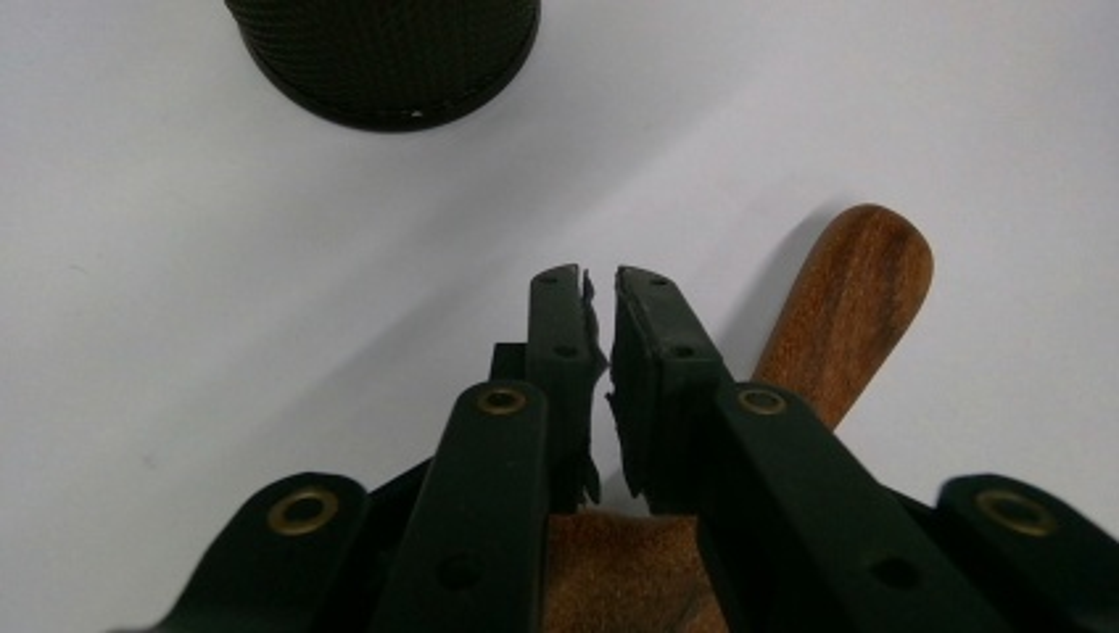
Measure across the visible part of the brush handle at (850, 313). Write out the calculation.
Actual span ~ 2.6 cm
Edge pixels: (799, 281), (895, 341)
Apparent span = sqrt((895 - 799)**2 + (341 - 281)**2) = 113 px
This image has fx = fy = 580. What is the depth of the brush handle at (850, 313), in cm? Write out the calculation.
Distance = focal length * actual span / apparent span = 580 * 2.6 / 113 = 13.3 cm
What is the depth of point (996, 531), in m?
0.05
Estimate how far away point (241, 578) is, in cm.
4.9
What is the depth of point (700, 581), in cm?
10.7
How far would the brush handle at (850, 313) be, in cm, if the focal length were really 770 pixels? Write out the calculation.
Distance = focal length * actual span / apparent span = 770 * 2.6 / 113 = 17.7 cm
